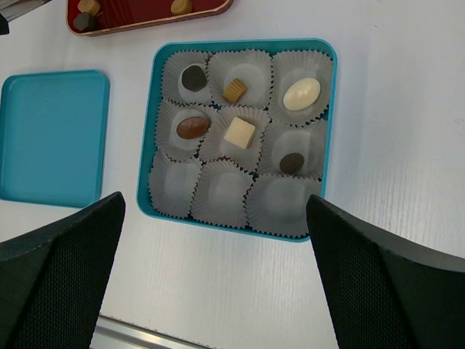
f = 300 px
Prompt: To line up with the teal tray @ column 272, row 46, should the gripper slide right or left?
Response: right

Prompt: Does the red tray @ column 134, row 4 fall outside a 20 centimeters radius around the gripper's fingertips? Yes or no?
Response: yes

